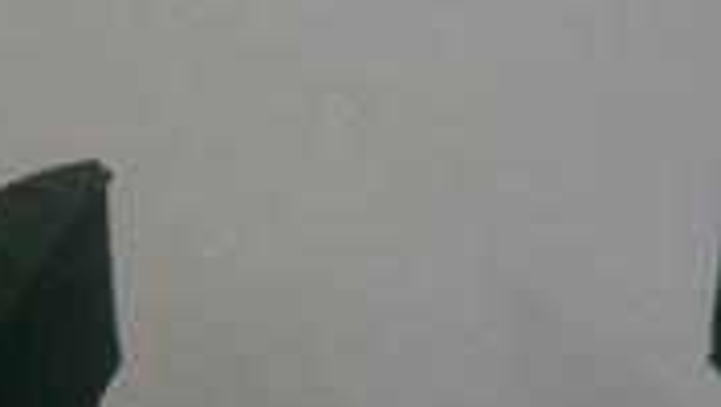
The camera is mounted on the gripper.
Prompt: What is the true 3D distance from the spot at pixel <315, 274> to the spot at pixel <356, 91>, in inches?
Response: 2.4 in.

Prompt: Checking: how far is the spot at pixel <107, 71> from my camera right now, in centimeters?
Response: 23.4 cm.

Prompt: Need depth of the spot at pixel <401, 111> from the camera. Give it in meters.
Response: 0.230 m.

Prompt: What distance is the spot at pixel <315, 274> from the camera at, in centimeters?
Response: 19.3 cm.

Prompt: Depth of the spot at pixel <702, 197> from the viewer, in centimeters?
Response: 21.6 cm.

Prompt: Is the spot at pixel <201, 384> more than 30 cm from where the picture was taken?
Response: No.

